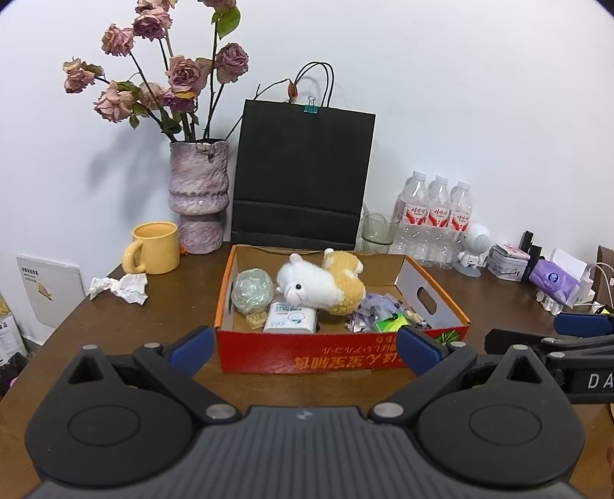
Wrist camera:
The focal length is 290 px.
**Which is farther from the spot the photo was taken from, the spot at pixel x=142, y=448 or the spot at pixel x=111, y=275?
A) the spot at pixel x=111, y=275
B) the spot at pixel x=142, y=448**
A

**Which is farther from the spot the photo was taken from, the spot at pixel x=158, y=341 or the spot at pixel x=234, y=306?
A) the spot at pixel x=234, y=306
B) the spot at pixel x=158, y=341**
A

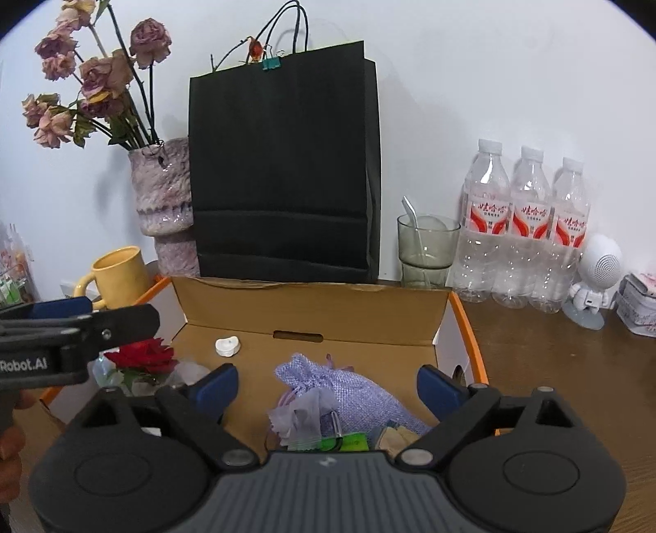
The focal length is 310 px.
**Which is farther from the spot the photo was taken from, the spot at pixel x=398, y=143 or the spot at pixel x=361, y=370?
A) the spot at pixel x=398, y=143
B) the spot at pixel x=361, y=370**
A

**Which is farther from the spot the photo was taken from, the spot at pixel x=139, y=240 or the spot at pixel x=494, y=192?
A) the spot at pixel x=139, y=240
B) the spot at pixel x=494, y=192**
A

